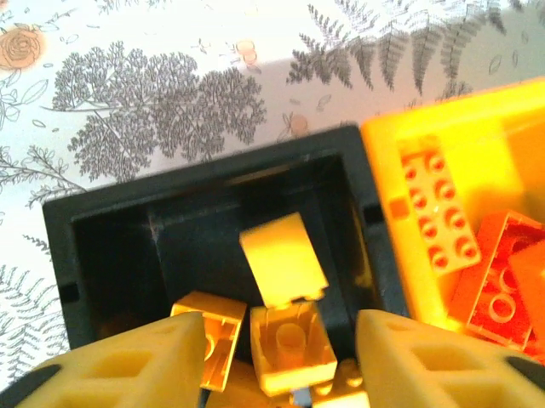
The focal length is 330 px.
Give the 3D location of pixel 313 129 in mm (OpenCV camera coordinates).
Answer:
(23, -46, 202)

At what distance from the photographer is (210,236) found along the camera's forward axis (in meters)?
0.194

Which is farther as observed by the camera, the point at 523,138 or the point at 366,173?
the point at 523,138

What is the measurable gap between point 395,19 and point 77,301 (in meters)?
0.230

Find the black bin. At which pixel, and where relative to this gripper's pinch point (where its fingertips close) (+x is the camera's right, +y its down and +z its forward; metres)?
[94, 239], offset (-0.074, -0.021, 0.037)

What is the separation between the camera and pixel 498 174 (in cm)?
19.6

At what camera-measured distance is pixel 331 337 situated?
0.618 ft

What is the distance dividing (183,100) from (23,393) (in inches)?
6.96

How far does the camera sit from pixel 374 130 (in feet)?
0.396

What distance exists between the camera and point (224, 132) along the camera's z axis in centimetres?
20.2

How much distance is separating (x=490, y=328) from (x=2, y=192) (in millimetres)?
287

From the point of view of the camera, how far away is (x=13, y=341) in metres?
0.191

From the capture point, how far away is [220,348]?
0.150 metres

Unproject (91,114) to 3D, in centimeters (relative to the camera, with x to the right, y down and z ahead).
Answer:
(-11.4, -5.6, 20.3)

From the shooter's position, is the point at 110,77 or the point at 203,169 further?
the point at 110,77

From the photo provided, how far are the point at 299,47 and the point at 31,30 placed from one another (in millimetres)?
169

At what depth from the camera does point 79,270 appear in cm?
11.8
